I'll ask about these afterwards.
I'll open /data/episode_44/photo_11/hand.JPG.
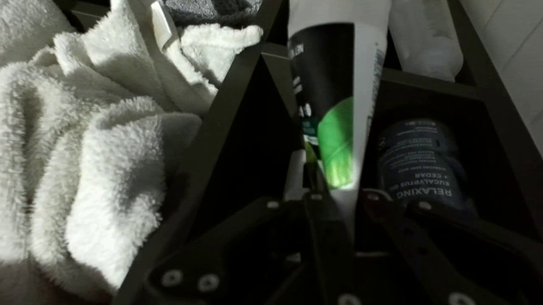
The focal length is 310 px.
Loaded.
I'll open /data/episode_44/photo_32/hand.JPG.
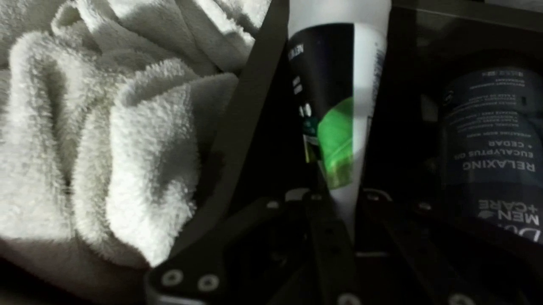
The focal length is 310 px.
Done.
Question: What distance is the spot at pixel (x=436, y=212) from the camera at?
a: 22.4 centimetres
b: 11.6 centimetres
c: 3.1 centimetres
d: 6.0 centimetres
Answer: b: 11.6 centimetres

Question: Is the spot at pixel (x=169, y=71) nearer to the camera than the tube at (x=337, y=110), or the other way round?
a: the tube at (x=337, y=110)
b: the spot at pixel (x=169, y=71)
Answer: a: the tube at (x=337, y=110)

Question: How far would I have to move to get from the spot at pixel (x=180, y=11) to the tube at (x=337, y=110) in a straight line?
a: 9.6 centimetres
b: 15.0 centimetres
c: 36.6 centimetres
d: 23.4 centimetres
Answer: b: 15.0 centimetres

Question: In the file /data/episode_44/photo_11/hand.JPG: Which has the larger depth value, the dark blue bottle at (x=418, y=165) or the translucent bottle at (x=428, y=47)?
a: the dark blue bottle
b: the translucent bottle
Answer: b: the translucent bottle

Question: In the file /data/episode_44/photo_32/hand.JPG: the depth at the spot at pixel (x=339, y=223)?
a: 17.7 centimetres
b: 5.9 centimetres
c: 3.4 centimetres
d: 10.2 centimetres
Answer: d: 10.2 centimetres

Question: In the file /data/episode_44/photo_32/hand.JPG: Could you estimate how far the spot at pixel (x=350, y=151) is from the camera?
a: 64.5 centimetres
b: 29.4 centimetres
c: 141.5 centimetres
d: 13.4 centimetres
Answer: d: 13.4 centimetres

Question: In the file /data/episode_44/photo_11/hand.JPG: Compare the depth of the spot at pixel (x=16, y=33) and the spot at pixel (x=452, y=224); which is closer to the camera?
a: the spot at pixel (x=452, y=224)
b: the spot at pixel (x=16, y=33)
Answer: a: the spot at pixel (x=452, y=224)

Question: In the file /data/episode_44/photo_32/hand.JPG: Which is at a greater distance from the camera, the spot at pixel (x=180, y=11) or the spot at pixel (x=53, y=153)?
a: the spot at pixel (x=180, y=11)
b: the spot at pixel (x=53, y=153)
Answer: a: the spot at pixel (x=180, y=11)

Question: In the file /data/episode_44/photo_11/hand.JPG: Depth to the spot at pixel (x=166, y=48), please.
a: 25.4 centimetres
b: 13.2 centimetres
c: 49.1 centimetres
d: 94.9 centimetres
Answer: a: 25.4 centimetres

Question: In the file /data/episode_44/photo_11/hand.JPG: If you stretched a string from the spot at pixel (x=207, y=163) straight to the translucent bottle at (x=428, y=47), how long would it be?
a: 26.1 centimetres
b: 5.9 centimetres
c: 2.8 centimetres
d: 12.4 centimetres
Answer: a: 26.1 centimetres

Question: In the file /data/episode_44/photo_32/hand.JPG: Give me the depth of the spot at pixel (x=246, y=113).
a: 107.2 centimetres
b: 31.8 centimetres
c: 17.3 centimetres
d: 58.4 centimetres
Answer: c: 17.3 centimetres

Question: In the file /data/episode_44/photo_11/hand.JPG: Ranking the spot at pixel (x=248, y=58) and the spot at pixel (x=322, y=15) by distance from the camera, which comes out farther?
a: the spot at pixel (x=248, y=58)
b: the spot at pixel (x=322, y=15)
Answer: a: the spot at pixel (x=248, y=58)

